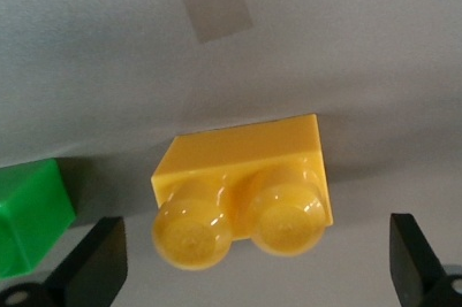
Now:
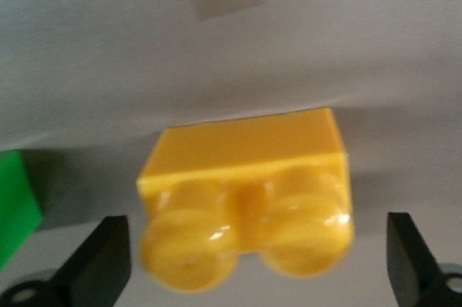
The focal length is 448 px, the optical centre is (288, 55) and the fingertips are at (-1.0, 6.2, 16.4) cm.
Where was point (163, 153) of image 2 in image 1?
[172, 156]
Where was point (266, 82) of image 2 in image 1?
[260, 93]
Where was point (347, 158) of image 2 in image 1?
[323, 155]
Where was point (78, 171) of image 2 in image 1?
[105, 175]
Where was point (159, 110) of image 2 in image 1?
[170, 121]
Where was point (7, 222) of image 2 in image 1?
[46, 219]
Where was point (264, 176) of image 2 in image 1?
[255, 172]
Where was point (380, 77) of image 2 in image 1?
[359, 86]
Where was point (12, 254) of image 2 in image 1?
[50, 247]
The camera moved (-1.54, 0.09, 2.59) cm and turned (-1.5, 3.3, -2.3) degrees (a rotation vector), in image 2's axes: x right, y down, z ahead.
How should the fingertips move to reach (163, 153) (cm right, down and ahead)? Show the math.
In image 1: (172, 156)
Lens distortion: small
With the camera's turn undone = (172, 156) rotated by (1.5, -3.3, 2.3) degrees = (141, 140)
Parallax in x = 141 - 163 = -22 px
Pixels from centre = 141 - 288 = -147 px
Depth = (focal length * move right - pixels from centre * move ahead) / parallax = (448 * (-1.54) - (-147) * 2.59) / (-22) = (-689.92 - (-380.73)) / (-22) = -309.19 / (-22) = 14.1 cm
Right of the camera = (x - centre x) * depth / focal length = (163 - 288) * 14.1 / 448 = -3.9 cm
Down from the camera = (y - centre y) * depth / focal length = (153 - 55) * 14.1 / 448 = 3.1 cm
From the fingertips = (right, down, depth) - fingertips = (-3.9, 3.1, 14.1) - (-1.0, 6.2, 16.4) = (-2.9, -3.1, -2.3) cm
Would closing now pinch that exact spot? no
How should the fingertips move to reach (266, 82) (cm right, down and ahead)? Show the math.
In image 1: (260, 93)
Lens distortion: small
With the camera's turn undone = (260, 93) rotated by (1.5, -3.3, 2.3) degrees = (233, 80)
Parallax in x = 233 - 266 = -33 px
Pixels from centre = 233 - 288 = -55 px
Depth = (focal length * move right - pixels from centre * move ahead) / parallax = (448 * (-1.54) - (-55) * 2.59) / (-33) = (-689.92 - (-142.45)) / (-33) = -547.47 / (-33) = 16.6 cm
Right of the camera = (x - centre x) * depth / focal length = (266 - 288) * 16.6 / 448 = -0.8 cm
Down from the camera = (y - centre y) * depth / focal length = (82 - 55) * 16.6 / 448 = 1.0 cm
From the fingertips = (right, down, depth) - fingertips = (-0.8, 1.0, 16.6) - (-1.0, 6.2, 16.4) = (0.2, -5.2, 0.2) cm
Would closing now pinch that exact spot? no
